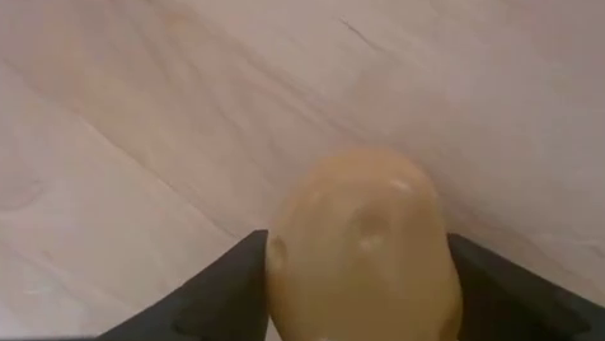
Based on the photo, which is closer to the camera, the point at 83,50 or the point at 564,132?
the point at 564,132

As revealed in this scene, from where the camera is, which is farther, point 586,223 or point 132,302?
point 132,302

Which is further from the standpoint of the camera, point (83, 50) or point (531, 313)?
point (83, 50)

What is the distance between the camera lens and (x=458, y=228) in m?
0.105

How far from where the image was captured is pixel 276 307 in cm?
8.3

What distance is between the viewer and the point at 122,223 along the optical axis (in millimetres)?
125

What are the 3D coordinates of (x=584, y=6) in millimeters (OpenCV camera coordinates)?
(69, -40, 97)

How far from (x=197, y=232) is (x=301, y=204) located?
0.162ft

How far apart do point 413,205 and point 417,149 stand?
0.109ft

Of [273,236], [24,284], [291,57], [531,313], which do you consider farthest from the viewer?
[24,284]

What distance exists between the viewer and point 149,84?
0.122 metres

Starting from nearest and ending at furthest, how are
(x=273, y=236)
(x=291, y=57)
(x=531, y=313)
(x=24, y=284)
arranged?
1. (x=531, y=313)
2. (x=273, y=236)
3. (x=291, y=57)
4. (x=24, y=284)

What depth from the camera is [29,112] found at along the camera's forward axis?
0.131 meters

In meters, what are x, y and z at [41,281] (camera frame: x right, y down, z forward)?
(-0.081, 0.035, 0.132)

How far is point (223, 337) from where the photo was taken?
6.2cm

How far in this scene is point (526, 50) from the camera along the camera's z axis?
100 millimetres

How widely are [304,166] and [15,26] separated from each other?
0.099 metres

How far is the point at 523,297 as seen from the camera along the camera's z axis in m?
0.069

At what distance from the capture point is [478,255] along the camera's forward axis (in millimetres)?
88

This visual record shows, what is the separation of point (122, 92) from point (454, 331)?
109 mm

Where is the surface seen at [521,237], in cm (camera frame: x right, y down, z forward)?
(5.6, 1.7, 10.2)

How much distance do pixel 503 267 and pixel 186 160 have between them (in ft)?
0.285

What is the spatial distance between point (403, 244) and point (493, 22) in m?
0.065
